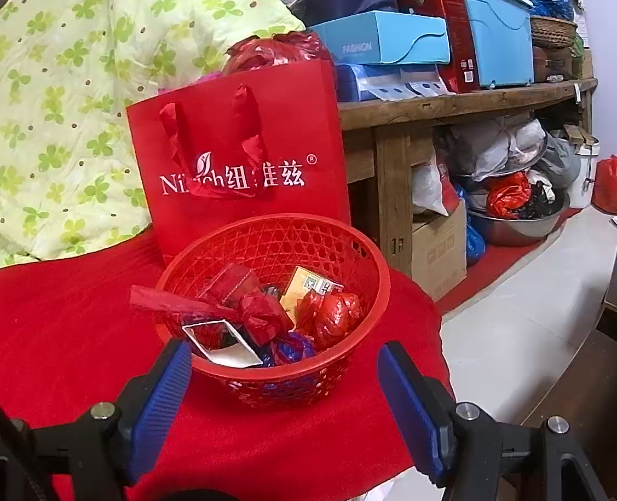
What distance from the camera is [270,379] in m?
0.24

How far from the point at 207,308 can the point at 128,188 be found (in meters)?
0.93

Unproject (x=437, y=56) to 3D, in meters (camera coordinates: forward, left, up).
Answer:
(0.623, -0.297, 0.431)

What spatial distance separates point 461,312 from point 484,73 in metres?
0.74

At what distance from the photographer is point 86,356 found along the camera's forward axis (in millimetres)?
450

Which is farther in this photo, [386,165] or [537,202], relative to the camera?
[537,202]

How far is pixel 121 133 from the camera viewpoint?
1.01 meters

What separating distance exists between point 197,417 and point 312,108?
16.12 inches

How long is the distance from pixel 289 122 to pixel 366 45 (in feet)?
1.00

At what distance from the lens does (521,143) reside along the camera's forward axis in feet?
3.36

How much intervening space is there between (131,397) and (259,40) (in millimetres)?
633

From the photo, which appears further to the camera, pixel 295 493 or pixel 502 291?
pixel 502 291

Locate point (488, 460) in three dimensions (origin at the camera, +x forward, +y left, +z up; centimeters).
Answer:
(5.7, -4.2, -4.7)

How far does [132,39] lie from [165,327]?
905 mm

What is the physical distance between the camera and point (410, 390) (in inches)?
3.50

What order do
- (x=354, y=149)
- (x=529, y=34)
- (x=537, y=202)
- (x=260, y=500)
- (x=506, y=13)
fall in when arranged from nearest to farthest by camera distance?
(x=260, y=500)
(x=354, y=149)
(x=506, y=13)
(x=529, y=34)
(x=537, y=202)

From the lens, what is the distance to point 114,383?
1.291ft

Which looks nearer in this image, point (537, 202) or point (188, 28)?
point (188, 28)

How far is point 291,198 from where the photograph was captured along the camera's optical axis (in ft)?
1.59

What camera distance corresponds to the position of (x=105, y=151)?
100.4cm

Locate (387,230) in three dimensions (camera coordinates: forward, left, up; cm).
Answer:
(74.0, -17.7, 4.4)

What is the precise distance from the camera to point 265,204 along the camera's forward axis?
504 mm

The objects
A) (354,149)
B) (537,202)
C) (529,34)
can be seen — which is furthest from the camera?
(537,202)
